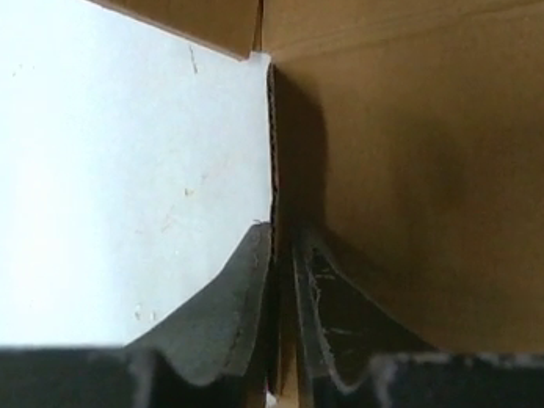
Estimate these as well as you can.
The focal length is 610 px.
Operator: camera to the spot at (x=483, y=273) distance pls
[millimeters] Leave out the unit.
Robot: 120
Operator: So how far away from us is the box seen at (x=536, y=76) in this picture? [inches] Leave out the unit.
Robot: 4
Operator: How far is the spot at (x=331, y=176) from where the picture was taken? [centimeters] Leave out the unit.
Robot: 14
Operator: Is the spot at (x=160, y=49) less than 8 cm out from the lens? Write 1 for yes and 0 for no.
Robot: 0
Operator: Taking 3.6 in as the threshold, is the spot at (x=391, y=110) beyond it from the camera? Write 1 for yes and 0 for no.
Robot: 1
